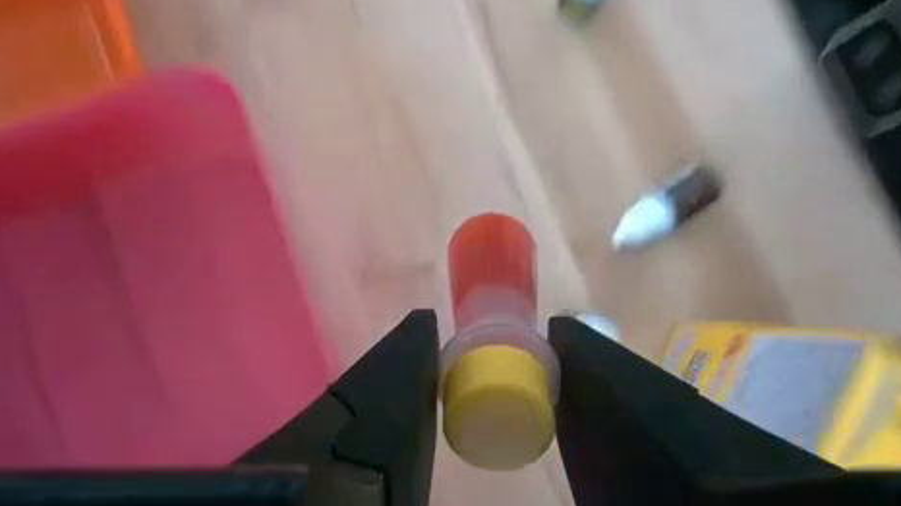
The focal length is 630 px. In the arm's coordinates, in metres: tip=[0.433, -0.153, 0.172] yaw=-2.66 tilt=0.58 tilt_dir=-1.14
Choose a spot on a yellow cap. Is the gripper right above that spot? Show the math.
Yellow cap: at (499, 412)
Spot straight below the gripper: (494, 339)
Offset right in the picture ≈ -0.002 m
Offset up in the picture ≈ -0.012 m
Picture right, in the arm's axes = (cos(yaw), sin(yaw)) = (cos(-2.66), sin(-2.66)) = (-0.886, -0.463)
Picture up, in the arm's axes = (-sin(yaw), cos(yaw)) = (0.463, -0.886)
Move = offset right × picture right + offset up × picture up = -0.002 × (-0.886, -0.463) + (-0.012) × (0.463, -0.886) = (-0.004, 0.012) m
Target = tip + move = (0.433, -0.153) + (-0.004, 0.012) = (0.429, -0.141) m
Length of the move = √((-0.004)² + 0.012²) = 0.013 m
Lined up (within 0.02 m)? 0.013 < 0.02, so yes
